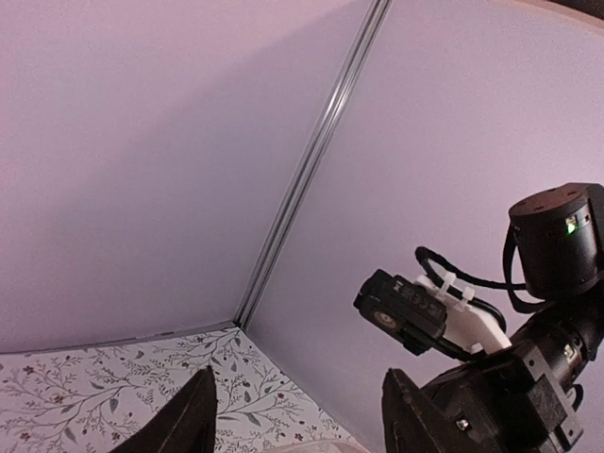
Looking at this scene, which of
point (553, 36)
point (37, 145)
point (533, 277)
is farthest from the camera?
point (553, 36)

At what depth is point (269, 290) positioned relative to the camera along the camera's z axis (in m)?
0.772

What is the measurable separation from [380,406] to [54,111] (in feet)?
2.482

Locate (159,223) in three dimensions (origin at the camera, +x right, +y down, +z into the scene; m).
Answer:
(-0.238, 0.002, 0.518)

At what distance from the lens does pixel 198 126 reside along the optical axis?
1.611ft

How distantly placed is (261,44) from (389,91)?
28.9 centimetres

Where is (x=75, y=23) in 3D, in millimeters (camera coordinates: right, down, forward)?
(-276, -247, 279)

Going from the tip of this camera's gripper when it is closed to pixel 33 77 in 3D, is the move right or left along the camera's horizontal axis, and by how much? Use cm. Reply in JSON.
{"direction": "left", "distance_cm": 32.5}

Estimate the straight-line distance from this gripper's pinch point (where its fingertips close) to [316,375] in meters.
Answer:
0.652

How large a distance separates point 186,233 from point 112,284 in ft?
0.547

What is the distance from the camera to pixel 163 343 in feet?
1.922

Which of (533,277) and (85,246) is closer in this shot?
(533,277)

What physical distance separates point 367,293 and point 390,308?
16 millimetres

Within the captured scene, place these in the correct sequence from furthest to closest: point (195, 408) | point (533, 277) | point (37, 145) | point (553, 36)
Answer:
1. point (553, 36)
2. point (37, 145)
3. point (533, 277)
4. point (195, 408)

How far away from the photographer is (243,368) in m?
0.624

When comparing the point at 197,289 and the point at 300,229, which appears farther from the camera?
the point at 300,229

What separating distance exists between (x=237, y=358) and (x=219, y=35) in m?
0.626

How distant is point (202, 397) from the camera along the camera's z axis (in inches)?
3.08

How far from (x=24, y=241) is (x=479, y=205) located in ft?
2.416

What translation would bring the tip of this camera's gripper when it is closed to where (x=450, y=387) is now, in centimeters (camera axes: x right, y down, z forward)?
(7.6, 3.1, 4.2)

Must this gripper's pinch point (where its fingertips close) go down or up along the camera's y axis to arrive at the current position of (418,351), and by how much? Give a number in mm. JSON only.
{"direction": "down", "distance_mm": 23}

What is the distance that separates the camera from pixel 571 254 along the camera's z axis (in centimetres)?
13.7

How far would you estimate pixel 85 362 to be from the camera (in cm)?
43.6

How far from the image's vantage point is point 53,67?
0.286 metres

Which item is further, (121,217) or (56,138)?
(121,217)

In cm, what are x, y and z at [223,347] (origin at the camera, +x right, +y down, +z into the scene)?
(-16.7, 27.7, 66.1)

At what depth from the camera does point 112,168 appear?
41.4 centimetres
